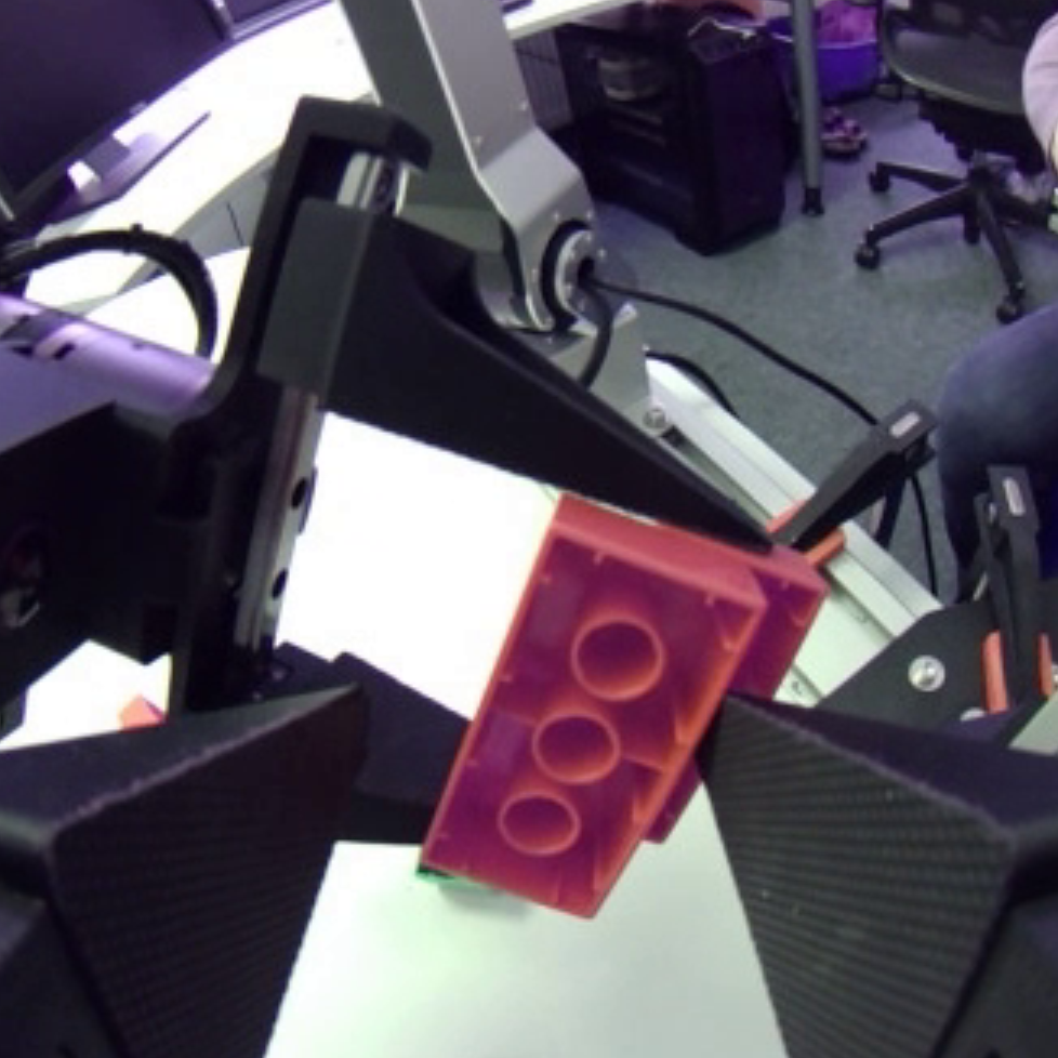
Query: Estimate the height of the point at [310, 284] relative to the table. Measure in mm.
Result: 254 mm
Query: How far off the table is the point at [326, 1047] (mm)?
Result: 0 mm
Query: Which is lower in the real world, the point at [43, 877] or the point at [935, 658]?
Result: the point at [935, 658]
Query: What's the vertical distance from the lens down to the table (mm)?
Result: 303 mm
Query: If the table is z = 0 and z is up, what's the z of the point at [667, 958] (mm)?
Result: 0 mm
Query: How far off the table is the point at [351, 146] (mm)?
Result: 264 mm
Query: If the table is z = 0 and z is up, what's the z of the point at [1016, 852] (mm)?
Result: 246 mm
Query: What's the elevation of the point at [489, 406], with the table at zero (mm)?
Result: 233 mm
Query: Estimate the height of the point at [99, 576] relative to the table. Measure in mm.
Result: 228 mm
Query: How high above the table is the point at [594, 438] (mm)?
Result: 225 mm
